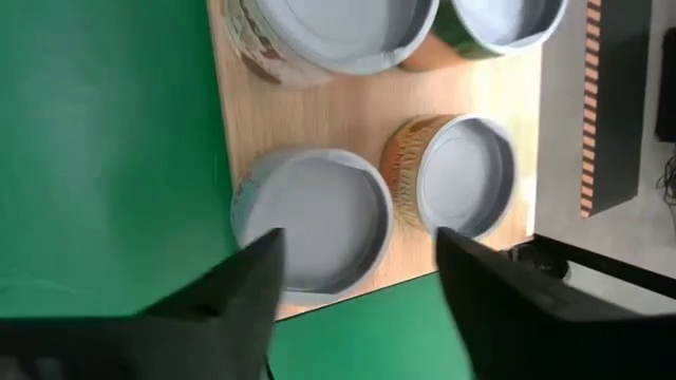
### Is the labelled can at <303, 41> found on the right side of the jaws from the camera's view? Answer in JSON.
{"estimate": false}

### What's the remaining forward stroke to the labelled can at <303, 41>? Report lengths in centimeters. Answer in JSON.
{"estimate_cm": 1.4}

